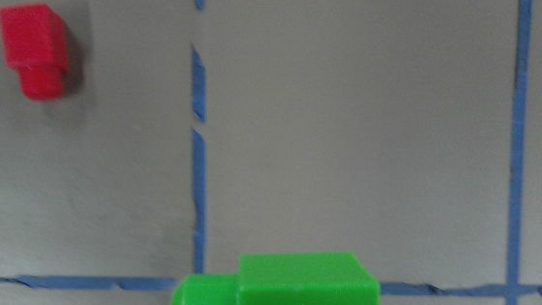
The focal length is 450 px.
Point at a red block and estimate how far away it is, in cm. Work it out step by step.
Position in the image: (33, 29)
Endpoints: (29, 4), (41, 100)
Apparent size = sqrt((41 - 29)^2 + (100 - 4)^2) = 97 px
True size ≈ 6.0 cm
Distance from the camera = focal length * true size / apparent size = 450 * 6.0 / 97 = 27.8 cm
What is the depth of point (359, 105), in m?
0.328
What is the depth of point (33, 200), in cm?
32.9
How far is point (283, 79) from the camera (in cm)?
32.5
